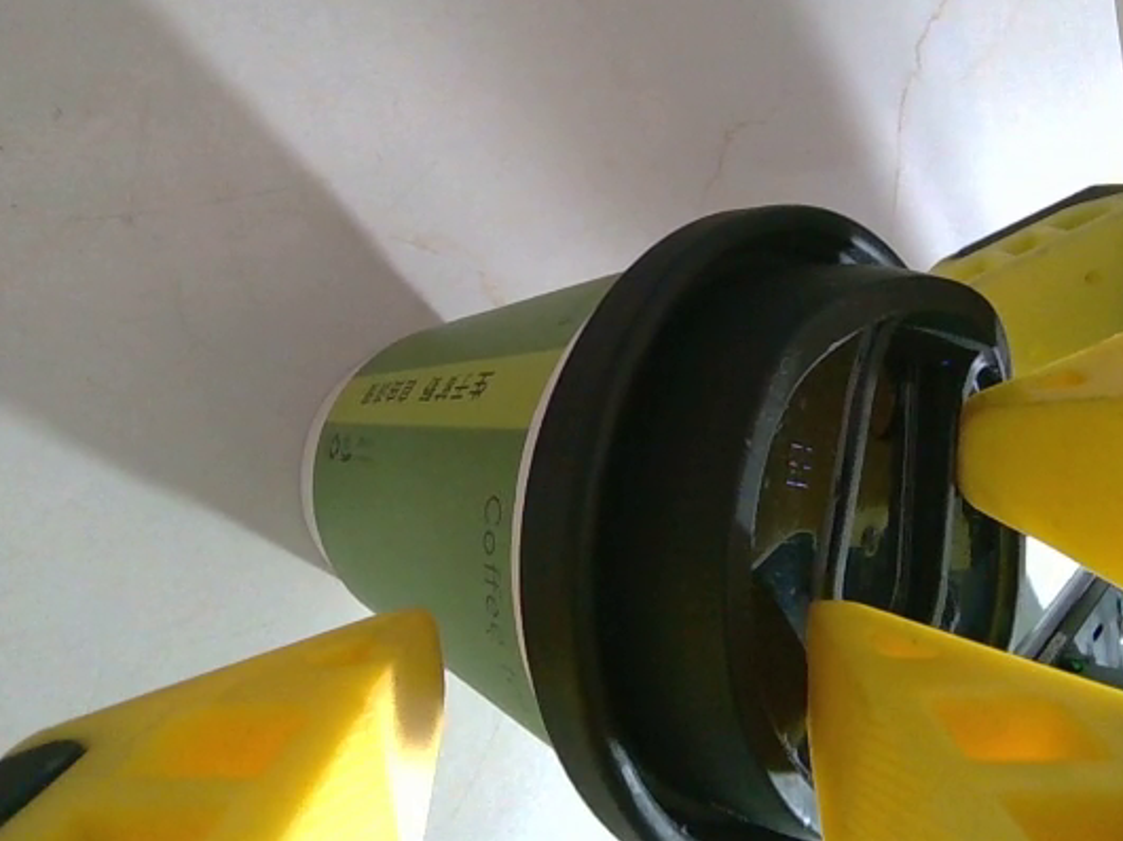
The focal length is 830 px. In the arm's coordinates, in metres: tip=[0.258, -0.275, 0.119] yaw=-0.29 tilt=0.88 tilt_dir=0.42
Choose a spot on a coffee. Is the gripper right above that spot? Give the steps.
Coffee: pixel (455, 472)
Spot straight below the gripper: (615, 650)
Gap right in the picture: about -0.004 m
Gap up in the picture: about 0.019 m
Picture right, in the arm's axes = (cos(yaw), sin(yaw)) = (cos(-0.29), sin(-0.29)) = (0.958, -0.286)
Picture up, in the arm's axes = (-sin(yaw), cos(yaw)) = (0.286, 0.958)
Move = gap right * picture right + gap up * picture up = -0.004 * (0.958, -0.286) + 0.019 * (0.286, 0.958) = (0.002, 0.019) m
Goal = tip + move = (0.258, -0.275) + (0.002, 0.019) = (0.260, -0.256) m
Distance to move = sqrt(0.002^2 + 0.019^2) = 0.019 m
Lined up (within 0.02 m)? 0.019 < 0.02, so yes
